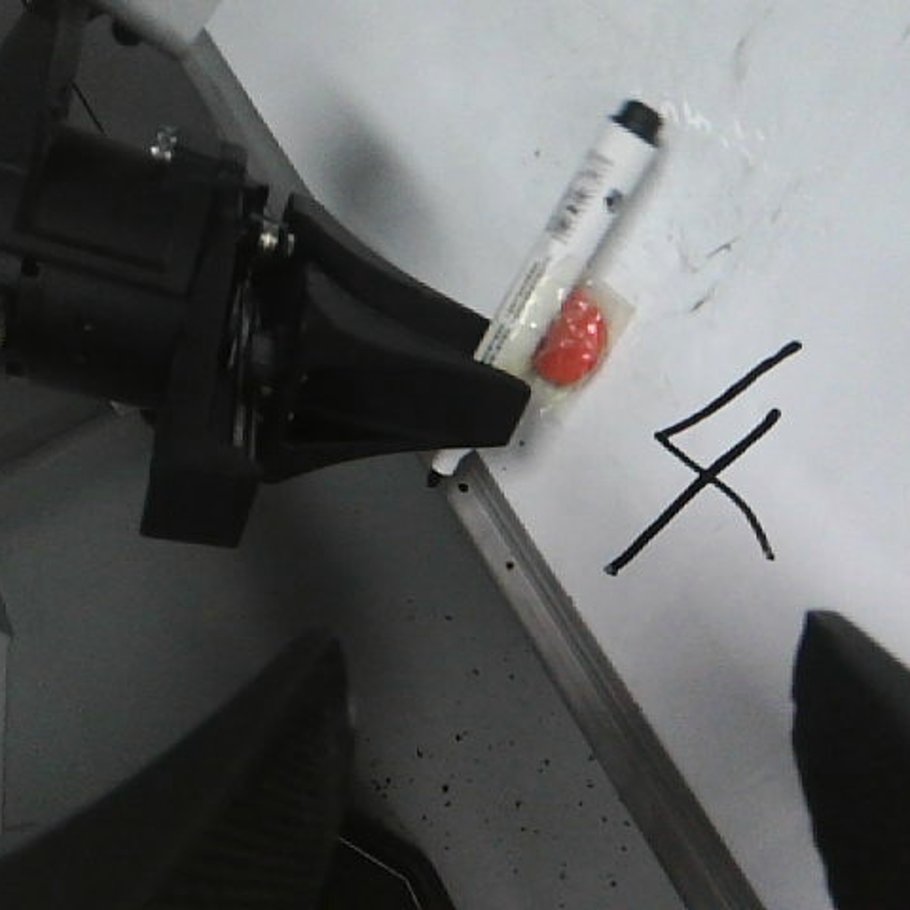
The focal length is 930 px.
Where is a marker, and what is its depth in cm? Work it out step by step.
Location: (611, 171)
Endpoints: (547, 223), (596, 253)
Apparent size = sqrt((596 - 547)^2 + (253 - 223)^2) = 57 px
Real size: about 1.6 cm
Depth = focal length * real size / apparent size = 930 * 1.6 / 57 = 26.1 cm
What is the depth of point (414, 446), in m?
0.243
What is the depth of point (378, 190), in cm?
34.0
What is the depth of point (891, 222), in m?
0.224
